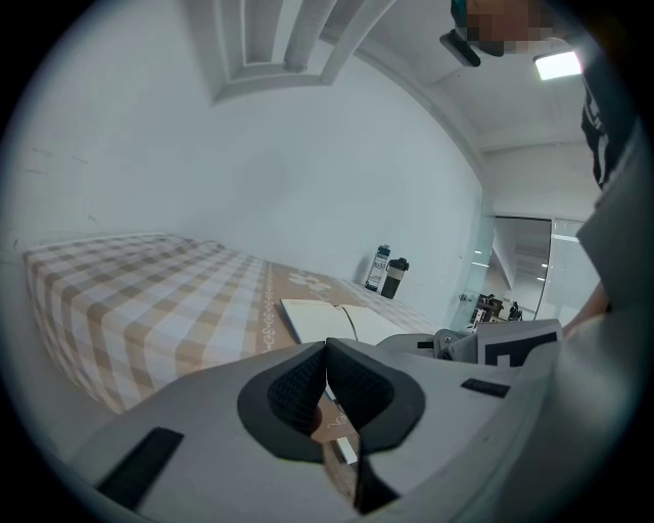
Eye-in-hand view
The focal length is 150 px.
Question: distance camera the spot at pixel (401, 265)
[cm]
Answer: 72.6 cm

Question: How far is the spot at pixel (206, 331) to the spot at pixel (398, 132) in cm?
Answer: 136.7 cm

Question: depth of the spot at pixel (385, 181)
[cm]
Answer: 86.0 cm

